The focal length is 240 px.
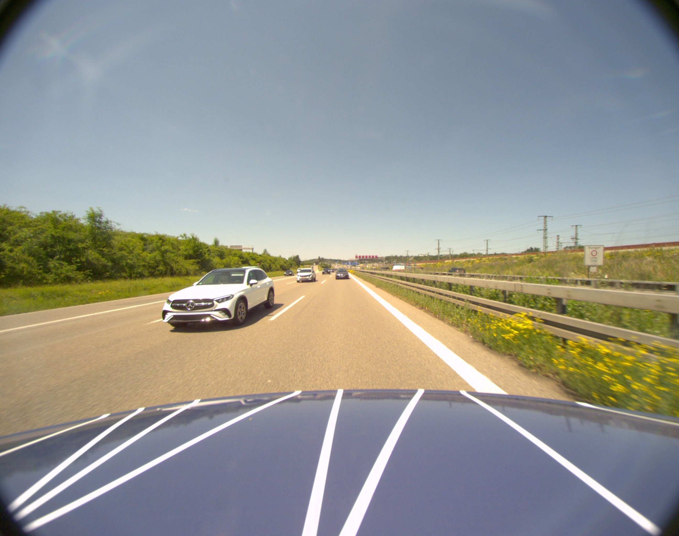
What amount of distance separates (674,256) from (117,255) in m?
54.8

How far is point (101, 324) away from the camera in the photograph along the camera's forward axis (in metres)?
8.12

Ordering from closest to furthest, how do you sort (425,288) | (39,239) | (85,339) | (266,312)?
(85,339) → (266,312) → (425,288) → (39,239)

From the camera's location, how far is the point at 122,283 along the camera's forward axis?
20935 millimetres

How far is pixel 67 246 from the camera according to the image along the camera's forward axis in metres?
19.7

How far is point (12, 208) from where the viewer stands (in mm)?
20098

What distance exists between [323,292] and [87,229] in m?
24.1

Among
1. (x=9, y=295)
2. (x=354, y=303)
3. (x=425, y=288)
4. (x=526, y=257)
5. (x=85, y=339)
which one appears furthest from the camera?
(x=526, y=257)

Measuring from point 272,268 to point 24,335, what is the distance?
68326 mm

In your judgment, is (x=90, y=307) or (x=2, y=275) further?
(x=2, y=275)

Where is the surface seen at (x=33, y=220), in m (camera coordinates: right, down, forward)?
(-27.80, -4.56, 21.54)

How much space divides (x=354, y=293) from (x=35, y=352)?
12157mm

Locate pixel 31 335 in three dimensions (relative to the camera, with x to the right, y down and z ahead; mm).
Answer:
(-9036, 1886, 6960)

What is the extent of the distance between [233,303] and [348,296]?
7.84m

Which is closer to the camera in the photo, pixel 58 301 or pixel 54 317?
pixel 54 317

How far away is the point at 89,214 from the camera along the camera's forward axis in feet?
73.9

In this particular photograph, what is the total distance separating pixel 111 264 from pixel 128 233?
34.6 ft

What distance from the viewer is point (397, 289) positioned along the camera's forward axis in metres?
14.1

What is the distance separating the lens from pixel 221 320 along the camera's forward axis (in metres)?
6.08

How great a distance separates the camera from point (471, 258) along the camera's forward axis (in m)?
60.5

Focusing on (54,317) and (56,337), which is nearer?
(56,337)

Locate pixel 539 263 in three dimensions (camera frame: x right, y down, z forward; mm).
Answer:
(27994, -1054, 33563)

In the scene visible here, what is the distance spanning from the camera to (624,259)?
26.0 meters
